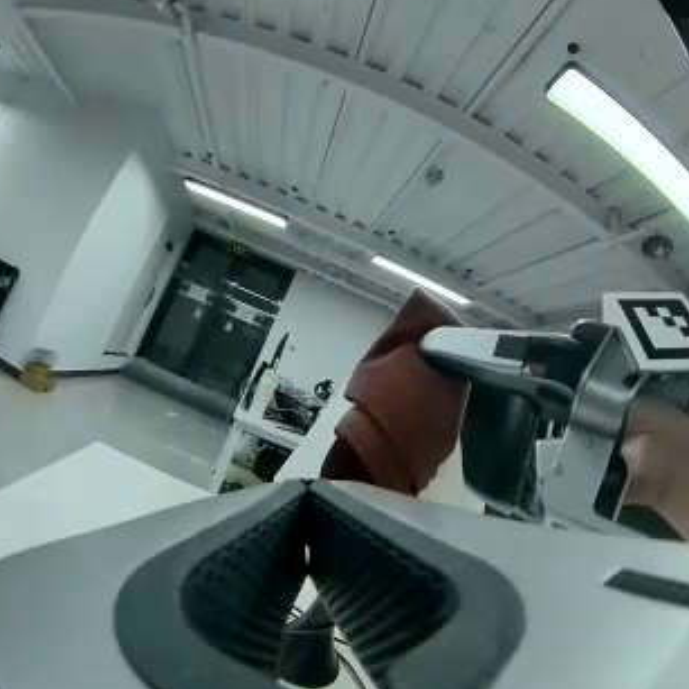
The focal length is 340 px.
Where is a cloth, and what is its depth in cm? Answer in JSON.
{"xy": [396, 436], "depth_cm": 21.8}
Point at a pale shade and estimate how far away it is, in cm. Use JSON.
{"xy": [575, 93], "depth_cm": 102.0}
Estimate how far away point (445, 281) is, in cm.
379.9
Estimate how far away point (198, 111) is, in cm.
276.5
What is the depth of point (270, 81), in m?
2.209
